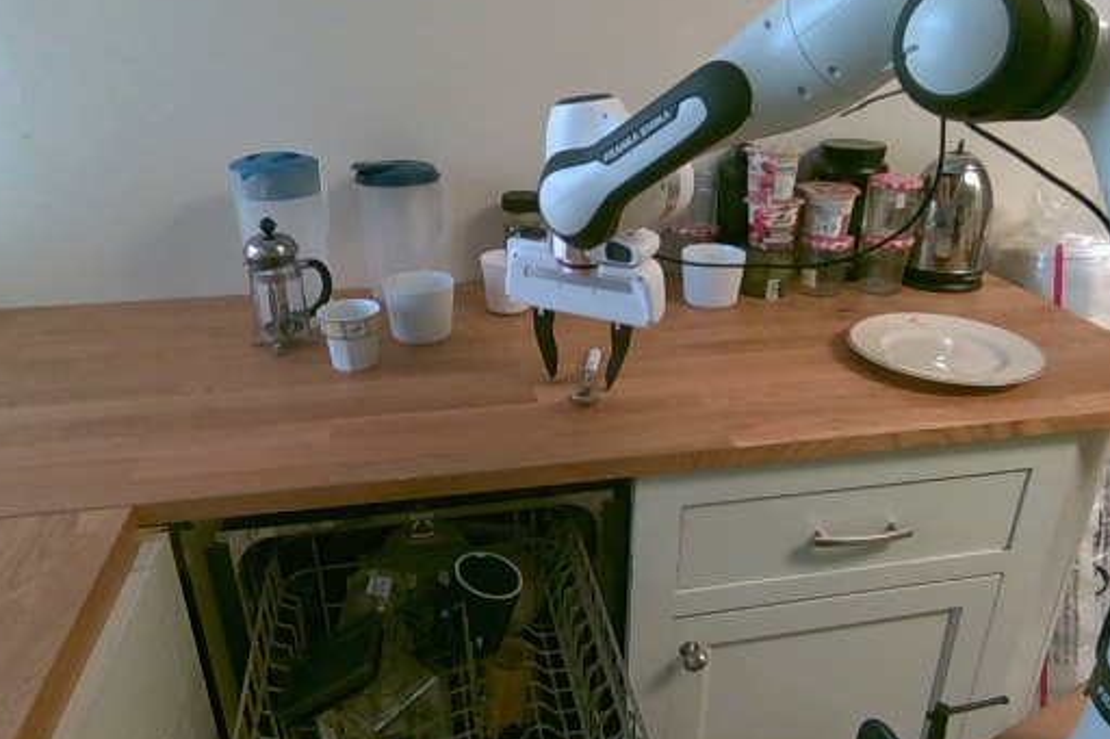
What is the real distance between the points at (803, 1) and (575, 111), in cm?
29.2
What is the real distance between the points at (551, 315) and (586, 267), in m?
0.100
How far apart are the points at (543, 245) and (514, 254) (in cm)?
3.7
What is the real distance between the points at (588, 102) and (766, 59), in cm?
25.0
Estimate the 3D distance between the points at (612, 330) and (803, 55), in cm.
42.4
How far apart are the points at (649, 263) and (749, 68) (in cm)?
31.1
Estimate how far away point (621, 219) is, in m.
0.850
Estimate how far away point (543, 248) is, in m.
1.041
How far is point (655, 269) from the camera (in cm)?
100.1
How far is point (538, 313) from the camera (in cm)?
108.7
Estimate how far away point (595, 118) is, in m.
0.920
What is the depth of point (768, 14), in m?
0.719
